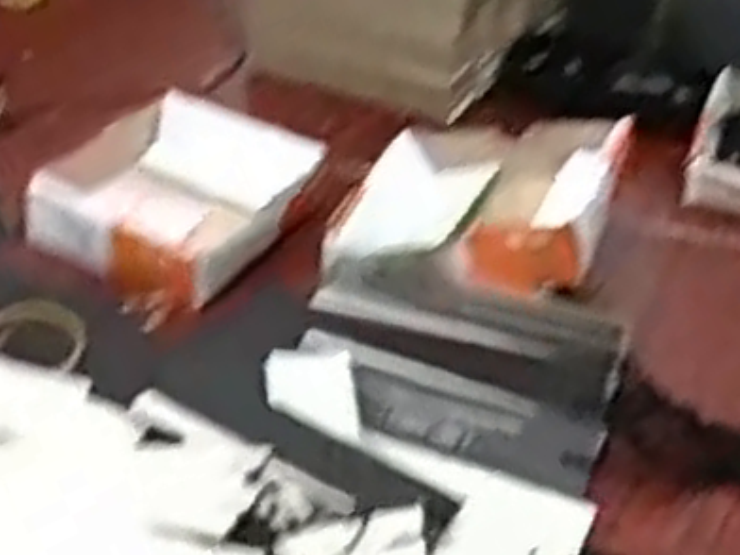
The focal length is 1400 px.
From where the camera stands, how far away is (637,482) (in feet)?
1.765

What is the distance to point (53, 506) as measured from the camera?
43.9cm

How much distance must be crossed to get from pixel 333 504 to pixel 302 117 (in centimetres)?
35.4

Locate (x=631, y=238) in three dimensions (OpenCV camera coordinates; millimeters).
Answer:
(130, -19, 702)

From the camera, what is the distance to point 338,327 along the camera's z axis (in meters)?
0.584

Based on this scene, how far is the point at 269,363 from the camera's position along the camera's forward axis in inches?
22.08

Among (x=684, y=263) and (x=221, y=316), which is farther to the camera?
(x=684, y=263)

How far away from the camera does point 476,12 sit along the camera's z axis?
2.480 feet

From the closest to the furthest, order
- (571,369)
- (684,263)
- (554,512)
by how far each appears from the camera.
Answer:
(554,512) → (571,369) → (684,263)

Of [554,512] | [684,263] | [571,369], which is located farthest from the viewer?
[684,263]

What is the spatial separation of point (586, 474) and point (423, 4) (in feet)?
1.009

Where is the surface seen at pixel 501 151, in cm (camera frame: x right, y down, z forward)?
(6.5, -6.2, 69.6)

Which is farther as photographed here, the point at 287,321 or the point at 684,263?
the point at 684,263

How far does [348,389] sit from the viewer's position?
54.4 centimetres

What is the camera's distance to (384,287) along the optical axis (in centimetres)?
58.9

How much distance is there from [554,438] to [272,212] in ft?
0.567

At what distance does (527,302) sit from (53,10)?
50.3cm

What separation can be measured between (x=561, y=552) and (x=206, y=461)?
128 millimetres

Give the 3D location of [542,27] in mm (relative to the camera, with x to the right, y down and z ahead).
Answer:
(103, -150, 842)

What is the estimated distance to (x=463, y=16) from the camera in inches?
29.32

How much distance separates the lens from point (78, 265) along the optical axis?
2.082ft

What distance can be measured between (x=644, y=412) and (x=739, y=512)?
0.052m
